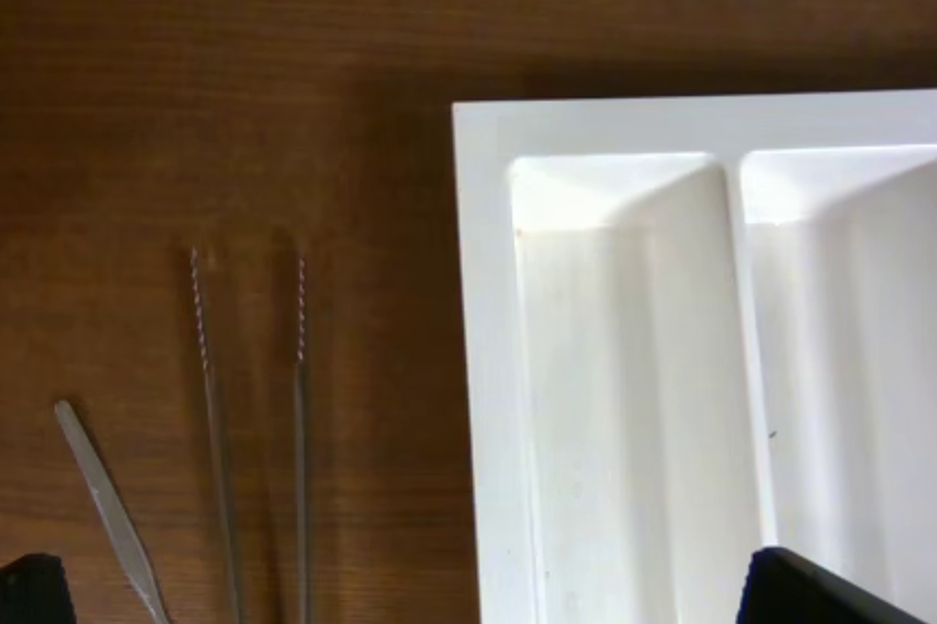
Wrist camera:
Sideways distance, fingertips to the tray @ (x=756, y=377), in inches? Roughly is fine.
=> Right 4 inches.
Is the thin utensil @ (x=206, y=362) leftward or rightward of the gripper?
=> Left.
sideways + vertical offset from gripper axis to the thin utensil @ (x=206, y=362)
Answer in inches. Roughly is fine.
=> Left 3 inches and down 2 inches.
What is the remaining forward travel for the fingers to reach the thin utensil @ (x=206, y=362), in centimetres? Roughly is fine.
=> 17 centimetres.
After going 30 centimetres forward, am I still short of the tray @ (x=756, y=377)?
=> No.
